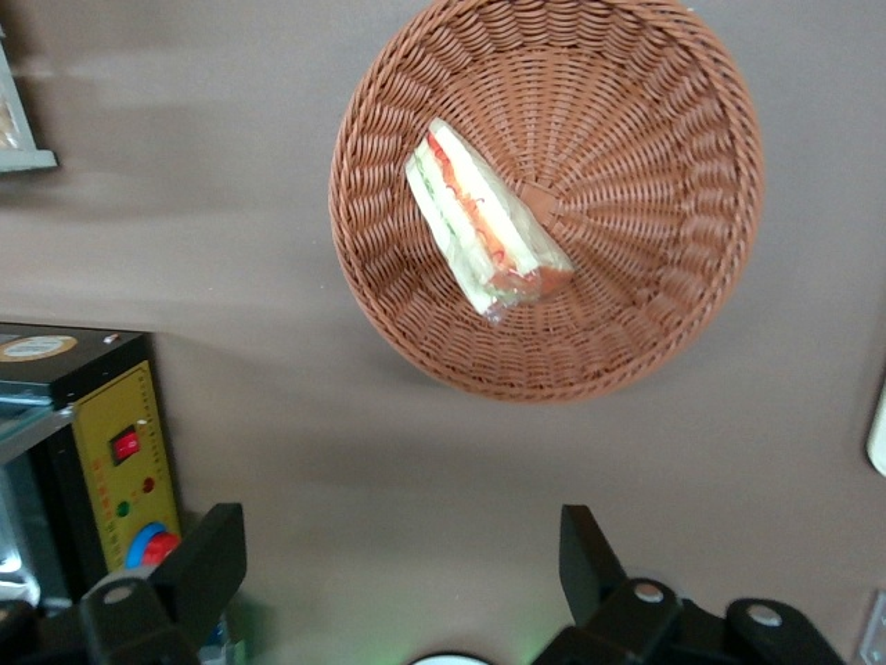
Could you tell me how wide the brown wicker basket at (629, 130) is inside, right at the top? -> about 27.4 cm
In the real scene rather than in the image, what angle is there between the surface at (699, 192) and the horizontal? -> about 64°
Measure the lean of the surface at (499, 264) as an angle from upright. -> about 55°
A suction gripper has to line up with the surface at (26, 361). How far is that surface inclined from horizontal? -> about 90°
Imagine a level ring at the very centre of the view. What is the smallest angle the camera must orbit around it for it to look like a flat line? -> about 69°
